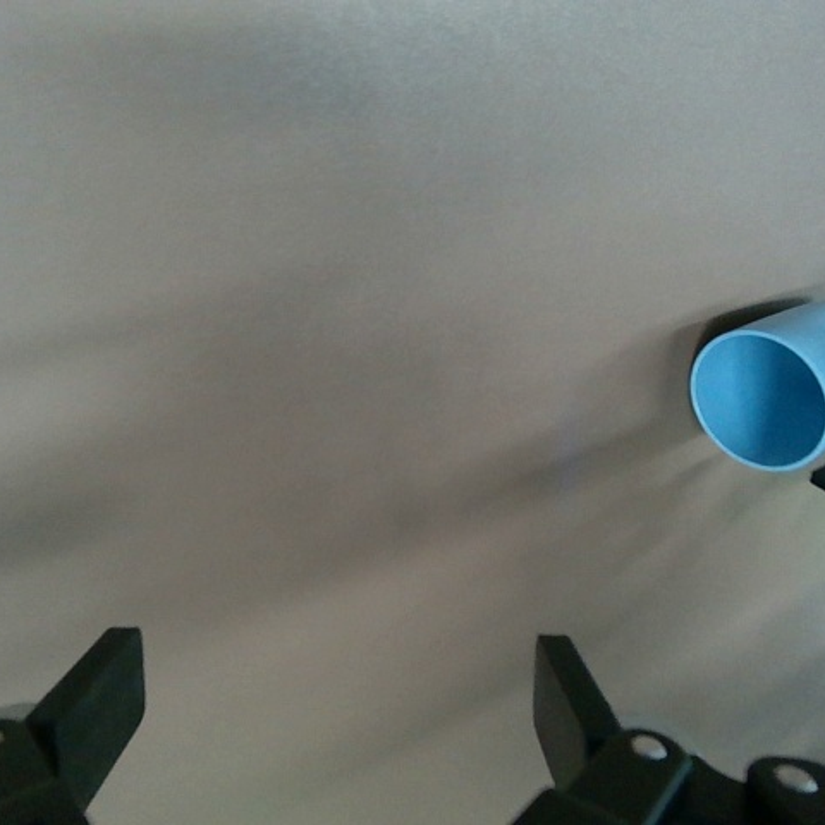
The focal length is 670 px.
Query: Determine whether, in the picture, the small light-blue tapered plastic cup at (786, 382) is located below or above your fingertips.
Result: The small light-blue tapered plastic cup at (786, 382) appears above the fingertips in the picture.
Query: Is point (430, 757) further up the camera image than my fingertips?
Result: No.
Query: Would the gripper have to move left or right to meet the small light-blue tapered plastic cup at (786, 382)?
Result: right
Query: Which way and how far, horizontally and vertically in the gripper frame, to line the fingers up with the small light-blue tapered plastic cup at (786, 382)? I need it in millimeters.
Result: Go 247mm right and 64mm up.
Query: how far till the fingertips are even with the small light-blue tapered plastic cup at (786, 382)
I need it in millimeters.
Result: Roughly 230mm ahead of the tips.
